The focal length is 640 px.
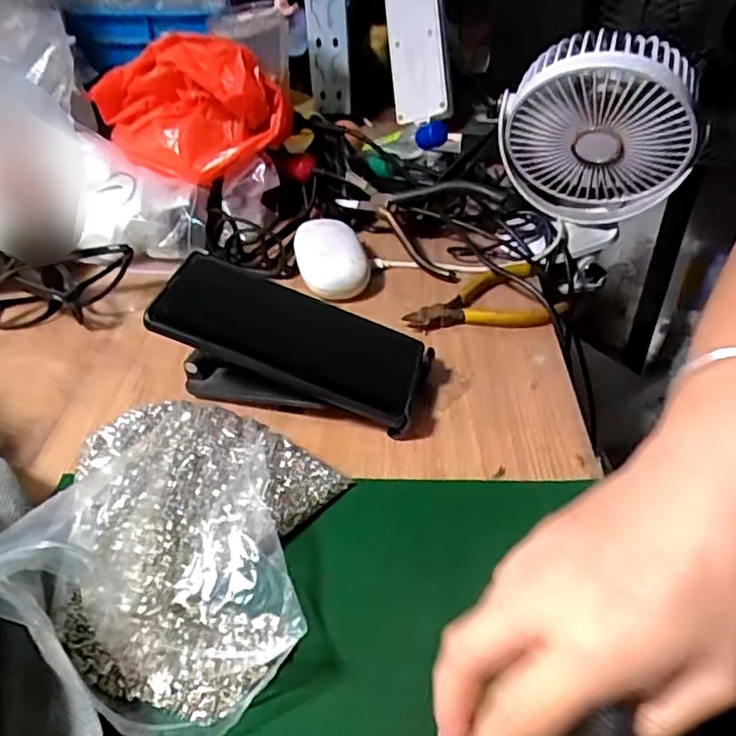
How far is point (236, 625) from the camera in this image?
11.38 inches

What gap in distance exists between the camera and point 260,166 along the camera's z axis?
0.561m

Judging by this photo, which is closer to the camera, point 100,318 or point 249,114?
point 100,318

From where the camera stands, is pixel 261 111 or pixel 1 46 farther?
pixel 1 46

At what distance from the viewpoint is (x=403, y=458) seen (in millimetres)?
374

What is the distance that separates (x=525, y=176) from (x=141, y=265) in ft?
1.150

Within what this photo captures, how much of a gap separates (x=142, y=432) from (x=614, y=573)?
25.0 centimetres

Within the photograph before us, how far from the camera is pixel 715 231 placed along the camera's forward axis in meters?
1.241

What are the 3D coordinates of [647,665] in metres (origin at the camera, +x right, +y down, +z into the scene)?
(0.081, 0.086, 0.185)

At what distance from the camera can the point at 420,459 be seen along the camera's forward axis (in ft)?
1.223

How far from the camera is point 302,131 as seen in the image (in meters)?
0.632

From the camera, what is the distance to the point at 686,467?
0.693 ft

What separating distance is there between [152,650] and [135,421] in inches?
4.76

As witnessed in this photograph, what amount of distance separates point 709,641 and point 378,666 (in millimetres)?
143

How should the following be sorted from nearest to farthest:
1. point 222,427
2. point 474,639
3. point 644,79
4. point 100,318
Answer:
point 474,639 → point 222,427 → point 644,79 → point 100,318

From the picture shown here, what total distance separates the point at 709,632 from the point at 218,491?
22.5 centimetres

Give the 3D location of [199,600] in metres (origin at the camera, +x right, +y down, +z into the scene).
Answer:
(-0.077, 0.106, 0.290)

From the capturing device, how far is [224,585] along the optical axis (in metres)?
0.295

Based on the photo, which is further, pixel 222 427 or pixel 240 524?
pixel 222 427

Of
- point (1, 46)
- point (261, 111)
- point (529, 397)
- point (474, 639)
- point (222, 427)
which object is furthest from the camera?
point (1, 46)

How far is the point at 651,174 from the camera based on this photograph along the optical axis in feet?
1.773

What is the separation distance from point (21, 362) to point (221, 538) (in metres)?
0.250

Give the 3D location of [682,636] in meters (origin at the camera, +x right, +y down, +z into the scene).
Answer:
(0.092, 0.078, 0.186)
